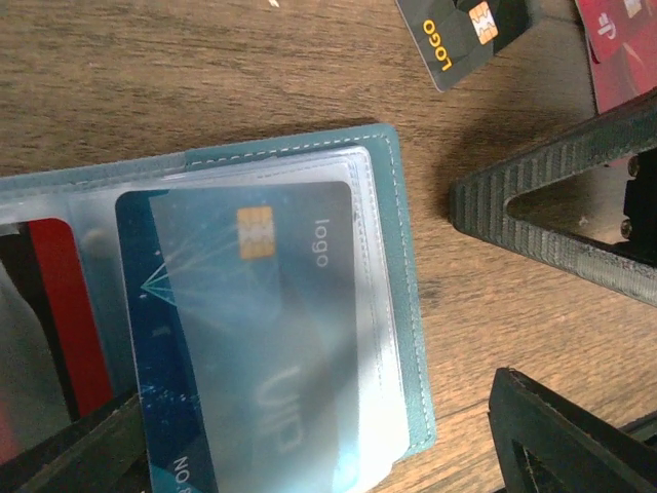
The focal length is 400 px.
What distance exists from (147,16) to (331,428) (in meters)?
0.105

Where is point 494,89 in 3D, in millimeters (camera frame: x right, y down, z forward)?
(54, -53, 133)

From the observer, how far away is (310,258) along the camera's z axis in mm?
95

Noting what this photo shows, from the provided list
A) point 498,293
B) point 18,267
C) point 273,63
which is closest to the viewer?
point 18,267

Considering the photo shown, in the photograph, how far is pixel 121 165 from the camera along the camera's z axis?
8.5 cm

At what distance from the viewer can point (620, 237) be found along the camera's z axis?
0.173 metres

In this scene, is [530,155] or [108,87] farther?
[530,155]

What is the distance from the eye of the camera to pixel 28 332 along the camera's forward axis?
75 mm

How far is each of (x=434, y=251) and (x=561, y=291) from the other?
0.068 metres

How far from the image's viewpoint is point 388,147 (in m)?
0.111

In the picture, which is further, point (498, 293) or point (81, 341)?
point (498, 293)

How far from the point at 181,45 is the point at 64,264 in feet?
0.179

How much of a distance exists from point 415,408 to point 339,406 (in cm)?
3.4

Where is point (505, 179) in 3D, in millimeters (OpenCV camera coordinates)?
(48, -20, 112)

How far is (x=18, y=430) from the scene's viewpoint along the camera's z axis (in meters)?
0.076

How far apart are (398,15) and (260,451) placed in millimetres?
120

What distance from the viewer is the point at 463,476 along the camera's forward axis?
150mm

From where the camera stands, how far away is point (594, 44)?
14.9cm

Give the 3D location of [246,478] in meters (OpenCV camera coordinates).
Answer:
(-0.019, 0.050, 0.087)

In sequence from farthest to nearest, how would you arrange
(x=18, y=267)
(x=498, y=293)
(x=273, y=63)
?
(x=498, y=293) → (x=273, y=63) → (x=18, y=267)

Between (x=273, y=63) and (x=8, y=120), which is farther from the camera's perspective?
(x=273, y=63)

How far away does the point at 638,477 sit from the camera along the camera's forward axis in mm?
53

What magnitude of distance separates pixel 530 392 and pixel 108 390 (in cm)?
8.5

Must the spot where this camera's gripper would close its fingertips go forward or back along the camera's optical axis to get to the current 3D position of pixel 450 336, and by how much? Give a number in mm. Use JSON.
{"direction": "forward", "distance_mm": 43}

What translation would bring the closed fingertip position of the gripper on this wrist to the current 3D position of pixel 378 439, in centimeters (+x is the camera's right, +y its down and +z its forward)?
(1.2, 1.8, 1.7)

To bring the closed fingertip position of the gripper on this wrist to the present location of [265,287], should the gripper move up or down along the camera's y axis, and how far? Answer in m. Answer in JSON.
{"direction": "up", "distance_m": 0.027}

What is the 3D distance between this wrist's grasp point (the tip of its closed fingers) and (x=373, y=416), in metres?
0.021
